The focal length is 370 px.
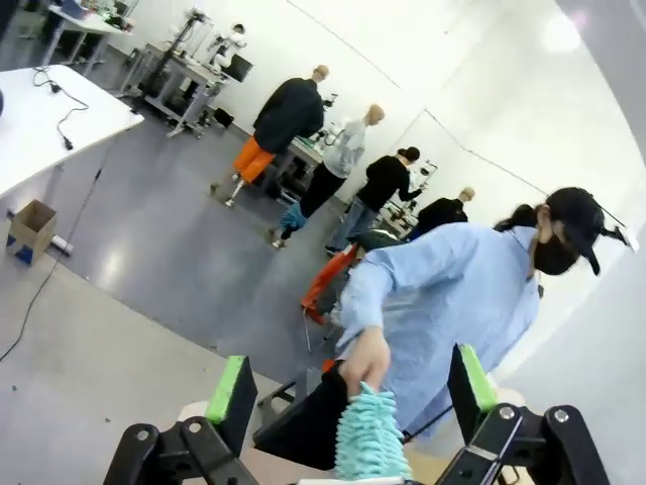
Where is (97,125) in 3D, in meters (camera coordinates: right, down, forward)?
(-0.887, -0.480, 1.189)

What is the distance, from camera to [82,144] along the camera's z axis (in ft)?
3.37

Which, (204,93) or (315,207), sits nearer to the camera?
(315,207)

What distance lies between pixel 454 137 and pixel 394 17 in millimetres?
2338

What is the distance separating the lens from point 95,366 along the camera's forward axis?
4.450 ft

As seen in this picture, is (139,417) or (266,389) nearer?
(139,417)

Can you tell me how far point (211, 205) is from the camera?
131.42 inches

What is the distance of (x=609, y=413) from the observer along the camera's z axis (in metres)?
2.47

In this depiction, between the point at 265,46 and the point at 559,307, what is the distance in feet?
17.45

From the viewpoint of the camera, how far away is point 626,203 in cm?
224.1

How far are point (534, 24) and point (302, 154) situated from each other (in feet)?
13.41

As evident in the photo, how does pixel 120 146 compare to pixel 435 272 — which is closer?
pixel 435 272

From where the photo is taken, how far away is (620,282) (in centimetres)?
175.2

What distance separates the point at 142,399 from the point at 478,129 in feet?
19.80

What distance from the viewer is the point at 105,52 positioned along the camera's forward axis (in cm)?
468.5

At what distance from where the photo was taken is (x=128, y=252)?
2.10 m

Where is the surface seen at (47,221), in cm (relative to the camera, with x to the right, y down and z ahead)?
(-147.3, -14.1, 156.3)

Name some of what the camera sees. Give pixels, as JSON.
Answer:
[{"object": "teal microfibre duster", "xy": [369, 444]}]
